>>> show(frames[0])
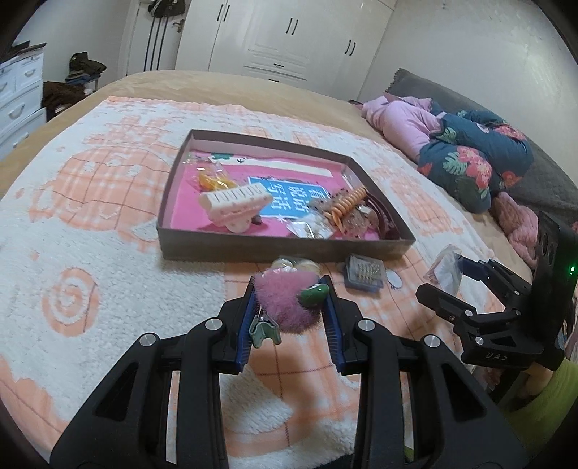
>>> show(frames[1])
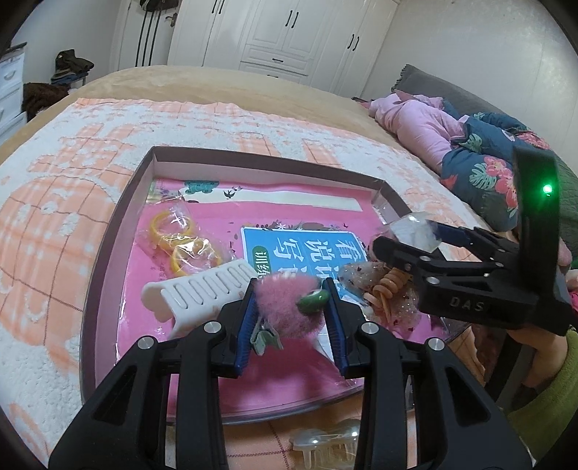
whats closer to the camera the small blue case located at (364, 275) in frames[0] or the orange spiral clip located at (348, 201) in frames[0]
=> the small blue case
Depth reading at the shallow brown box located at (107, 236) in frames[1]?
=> 109 millimeters
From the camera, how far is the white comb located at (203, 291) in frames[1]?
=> 108 millimeters
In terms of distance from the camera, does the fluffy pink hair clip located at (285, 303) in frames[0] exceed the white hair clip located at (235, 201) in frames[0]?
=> nope
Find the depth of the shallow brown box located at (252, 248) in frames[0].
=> 196 millimeters
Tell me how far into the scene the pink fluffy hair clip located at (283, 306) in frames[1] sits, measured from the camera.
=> 96 millimeters
